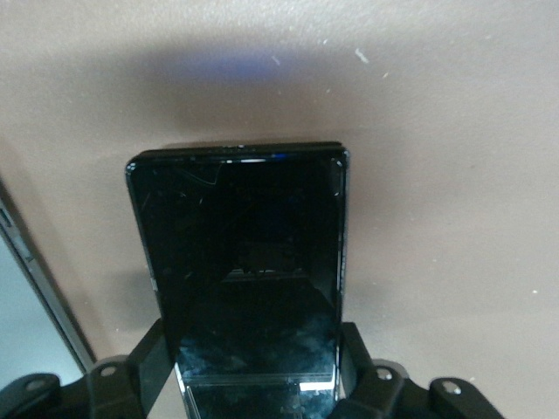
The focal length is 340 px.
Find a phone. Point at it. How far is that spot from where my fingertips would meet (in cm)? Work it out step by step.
Where the fingertips would meet: at (259, 333), depth ≈ 16.4 cm
Phone: at (241, 223), depth ≈ 10.8 cm
Ahead = object depth − fingertip depth = 10.8 − 16.4 = -5.6 cm
Right of the fingertips ≈ -0.2 cm
Down from the fingertips ≈ -5.6 cm
Total distance = √(ahead² + right² + down²) = √((-5.6)² + (-0.2)² + (-5.6)²) = 7.9 cm
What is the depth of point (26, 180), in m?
0.129
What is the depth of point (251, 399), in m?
0.138
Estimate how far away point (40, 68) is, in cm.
11.2
